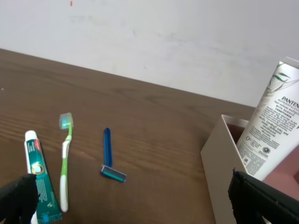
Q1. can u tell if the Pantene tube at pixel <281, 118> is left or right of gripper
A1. right

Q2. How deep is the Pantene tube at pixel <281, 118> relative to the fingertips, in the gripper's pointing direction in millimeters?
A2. 137 mm

